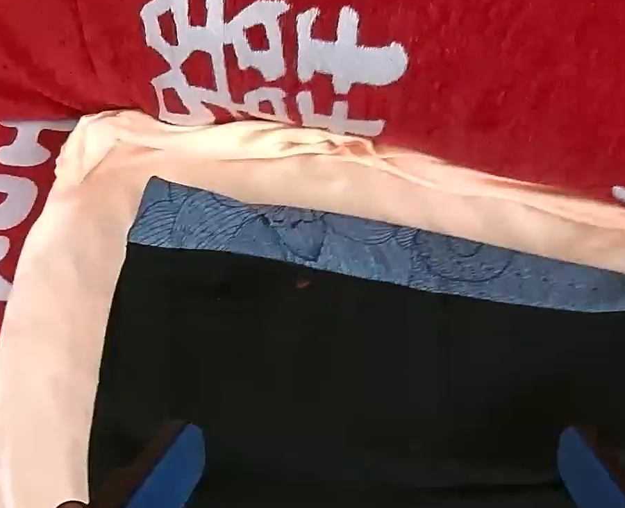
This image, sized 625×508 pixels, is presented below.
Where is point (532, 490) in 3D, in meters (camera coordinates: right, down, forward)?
(0.152, 0.166, 0.239)

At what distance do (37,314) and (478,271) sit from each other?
0.34 meters

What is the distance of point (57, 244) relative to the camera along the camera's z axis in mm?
301

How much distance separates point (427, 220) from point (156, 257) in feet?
0.65

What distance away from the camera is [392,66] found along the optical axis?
224mm

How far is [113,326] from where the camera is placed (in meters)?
0.28

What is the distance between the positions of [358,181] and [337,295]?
89 mm

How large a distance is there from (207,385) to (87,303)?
11.3 cm

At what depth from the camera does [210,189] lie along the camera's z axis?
314 mm

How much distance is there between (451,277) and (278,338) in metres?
0.12

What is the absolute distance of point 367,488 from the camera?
0.809ft

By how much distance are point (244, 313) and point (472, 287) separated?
6.19 inches

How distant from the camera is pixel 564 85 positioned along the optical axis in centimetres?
19.1

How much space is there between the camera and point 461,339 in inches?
10.71

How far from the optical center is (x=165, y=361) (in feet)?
0.89

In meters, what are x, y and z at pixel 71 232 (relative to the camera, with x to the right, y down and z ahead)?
(-0.193, -0.021, 0.304)

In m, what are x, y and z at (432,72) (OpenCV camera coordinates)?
(0.064, -0.104, 0.220)

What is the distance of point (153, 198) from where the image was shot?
1.012ft
